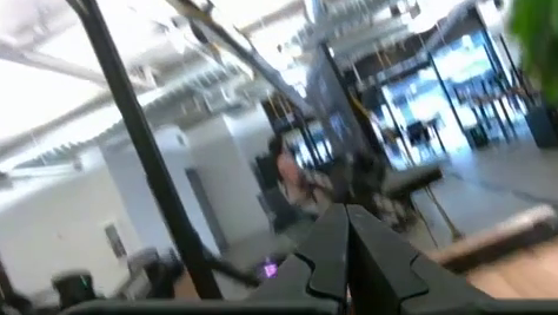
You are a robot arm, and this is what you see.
What's the camera's distance to the point at (13, 24)?
Answer:
approx. 3.21 m
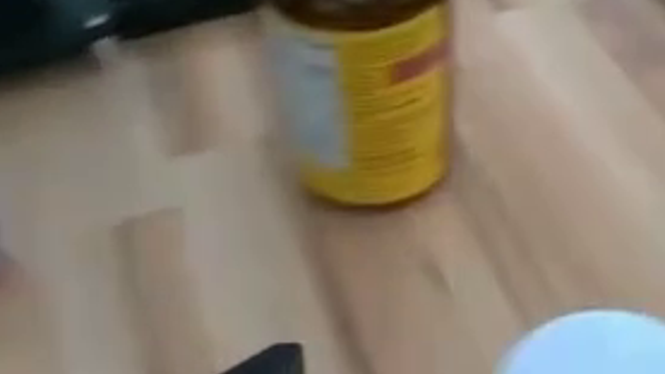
What's the camera's distance to the point at (500, 149)?
Answer:
approx. 0.36 m
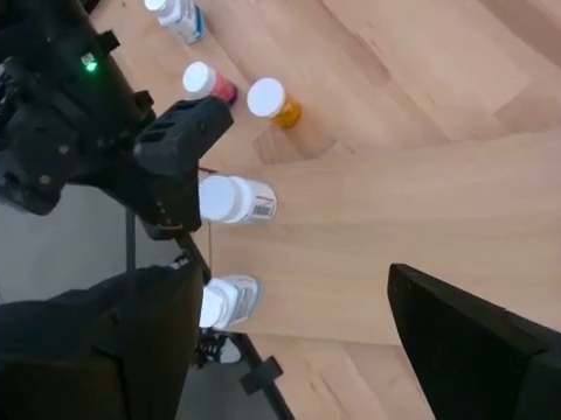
What's the camera's distance to the point at (457, 253)?
Answer:
approx. 0.36 m
